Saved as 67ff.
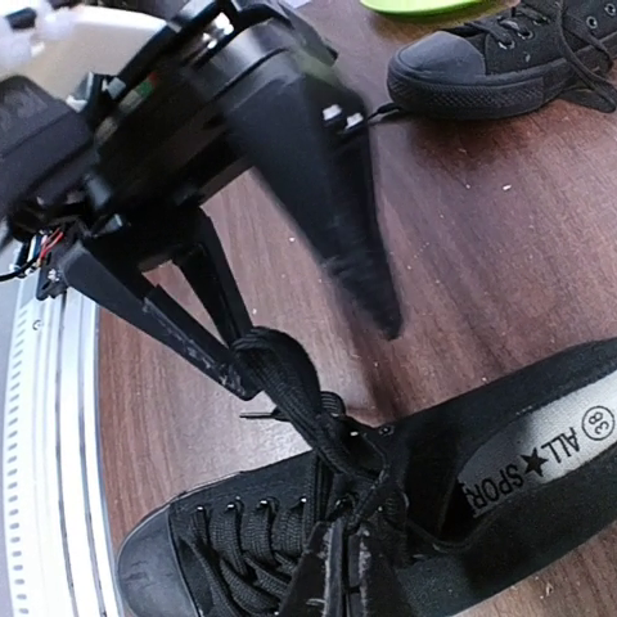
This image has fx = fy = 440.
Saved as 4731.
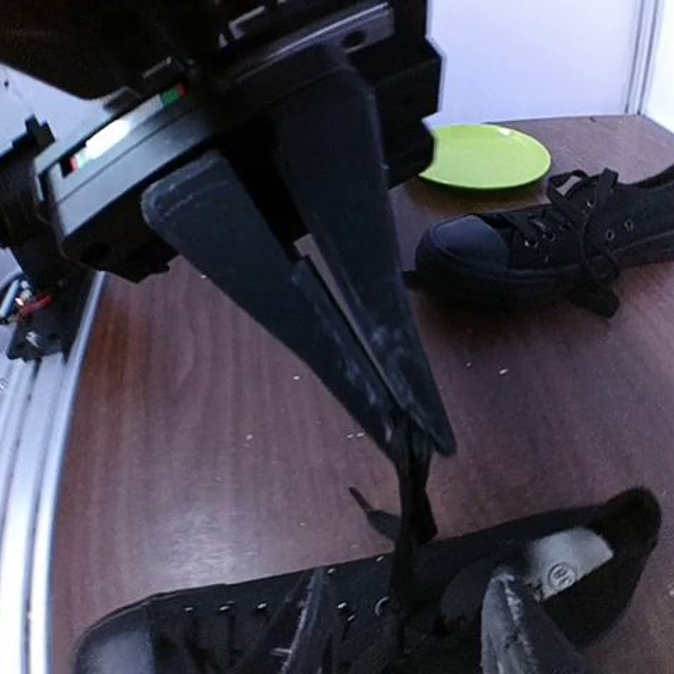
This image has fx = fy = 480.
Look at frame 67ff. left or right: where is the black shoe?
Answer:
right
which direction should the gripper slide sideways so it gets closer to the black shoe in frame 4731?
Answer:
right
